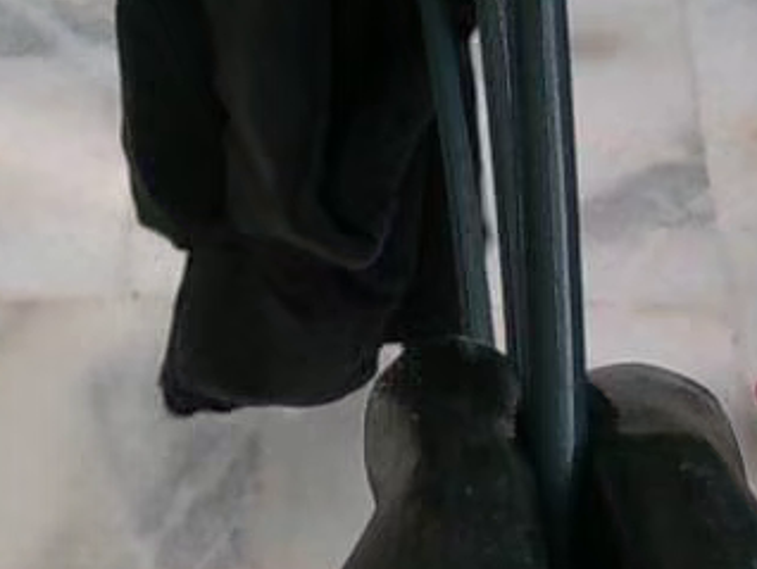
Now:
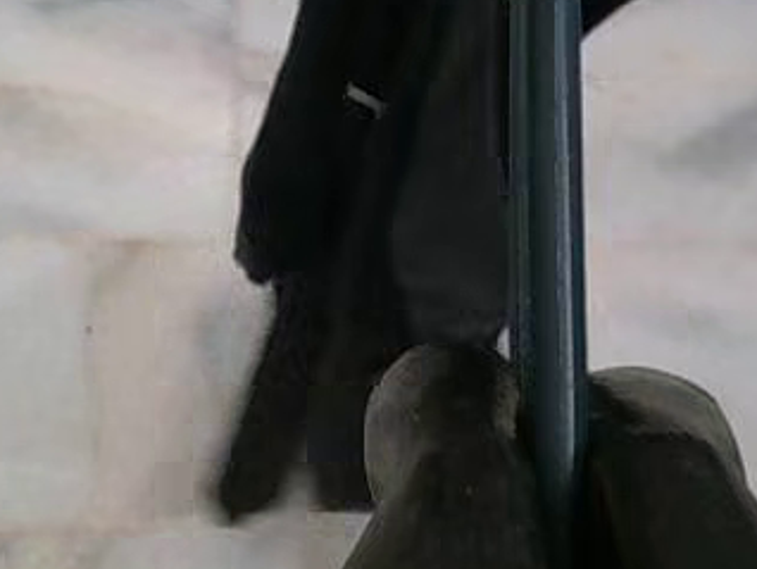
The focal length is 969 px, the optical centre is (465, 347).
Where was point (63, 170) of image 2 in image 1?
out of view
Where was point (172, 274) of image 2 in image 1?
[66, 335]
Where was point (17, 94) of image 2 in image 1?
out of view
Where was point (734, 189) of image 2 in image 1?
[628, 251]
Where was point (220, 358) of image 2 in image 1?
[115, 420]
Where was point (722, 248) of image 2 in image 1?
[618, 309]
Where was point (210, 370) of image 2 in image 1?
[105, 433]
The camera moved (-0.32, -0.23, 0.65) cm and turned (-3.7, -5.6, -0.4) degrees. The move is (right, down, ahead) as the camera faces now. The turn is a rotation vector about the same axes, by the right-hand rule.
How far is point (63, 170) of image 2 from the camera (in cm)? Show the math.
Same point in image 1: out of view, so can't triangulate
Depth ≈ 85.0 cm
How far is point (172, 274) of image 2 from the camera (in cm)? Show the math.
Same point in image 1: (66, 335)
Lens distortion: small
Without the rotation = (66, 335) rotated by (3.7, 5.6, 0.4) degrees = (172, 271)
Parallax in y = 271 - 274 = -3 px, too small to triangulate
Depth ≈ 83.2 cm
